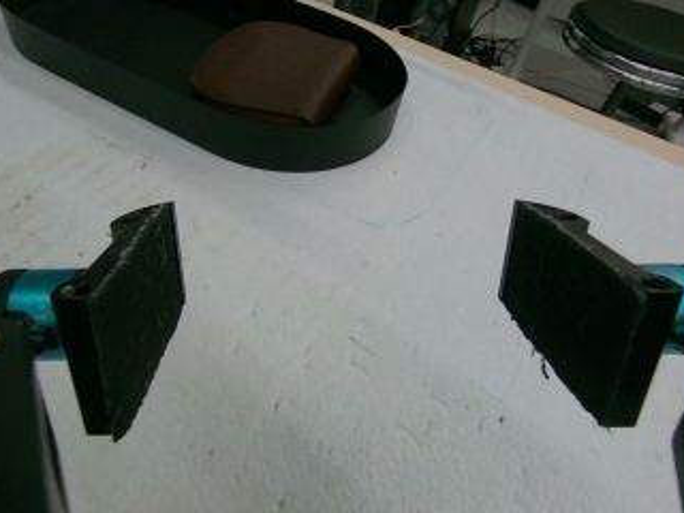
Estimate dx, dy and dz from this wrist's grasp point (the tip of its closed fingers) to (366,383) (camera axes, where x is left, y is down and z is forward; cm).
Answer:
(-0.9, 4.2, 6.7)

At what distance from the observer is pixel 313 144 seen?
0.810 ft

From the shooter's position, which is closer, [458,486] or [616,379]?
[616,379]

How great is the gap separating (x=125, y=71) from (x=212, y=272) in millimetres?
139

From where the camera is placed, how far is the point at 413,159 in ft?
0.94

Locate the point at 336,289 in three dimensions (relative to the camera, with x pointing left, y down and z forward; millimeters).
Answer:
(3, 15, 207)

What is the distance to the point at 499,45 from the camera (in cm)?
193.5

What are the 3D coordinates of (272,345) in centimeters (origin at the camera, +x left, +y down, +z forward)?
(2.8, 3.5, 18.3)

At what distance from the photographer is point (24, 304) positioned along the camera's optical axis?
2.92 inches

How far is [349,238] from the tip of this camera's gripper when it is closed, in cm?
11.8

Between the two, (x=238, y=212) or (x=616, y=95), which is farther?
(x=616, y=95)

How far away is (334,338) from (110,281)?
4.97 inches

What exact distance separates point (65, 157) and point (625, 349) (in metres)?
0.26

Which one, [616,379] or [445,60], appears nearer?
[616,379]

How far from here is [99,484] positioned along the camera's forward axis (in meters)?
0.14

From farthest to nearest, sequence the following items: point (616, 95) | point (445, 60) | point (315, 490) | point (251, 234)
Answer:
point (616, 95), point (445, 60), point (251, 234), point (315, 490)

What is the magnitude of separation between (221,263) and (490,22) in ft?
7.45

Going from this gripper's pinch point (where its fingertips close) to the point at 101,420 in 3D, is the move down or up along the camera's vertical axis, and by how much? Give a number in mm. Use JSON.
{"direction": "down", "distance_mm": 20}

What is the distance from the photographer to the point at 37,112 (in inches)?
10.02

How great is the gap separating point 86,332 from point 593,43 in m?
1.03

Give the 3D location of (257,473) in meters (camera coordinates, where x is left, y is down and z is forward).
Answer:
(0.028, 0.072, 0.151)

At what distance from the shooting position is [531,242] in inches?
4.13

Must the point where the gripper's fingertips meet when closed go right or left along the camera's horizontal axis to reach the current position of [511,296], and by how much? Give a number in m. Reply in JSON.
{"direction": "right", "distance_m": 0.041}

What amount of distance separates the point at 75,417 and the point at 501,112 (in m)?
0.32

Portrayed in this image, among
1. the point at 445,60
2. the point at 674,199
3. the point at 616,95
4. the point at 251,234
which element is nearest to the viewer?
the point at 251,234

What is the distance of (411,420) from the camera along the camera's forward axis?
0.17m

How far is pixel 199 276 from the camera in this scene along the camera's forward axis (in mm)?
199
